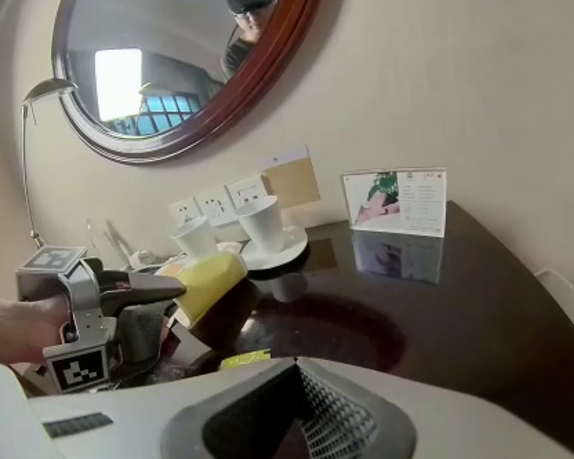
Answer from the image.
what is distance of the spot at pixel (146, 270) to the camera 55.0 centimetres
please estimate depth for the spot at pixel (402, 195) 30.8 centimetres
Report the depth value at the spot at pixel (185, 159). 46.1 centimetres
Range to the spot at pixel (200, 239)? 39.1 centimetres
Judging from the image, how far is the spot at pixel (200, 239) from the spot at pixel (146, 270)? 31.4 centimetres
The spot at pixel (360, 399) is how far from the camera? 5.7 centimetres
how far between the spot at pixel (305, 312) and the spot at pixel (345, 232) 20.2 centimetres
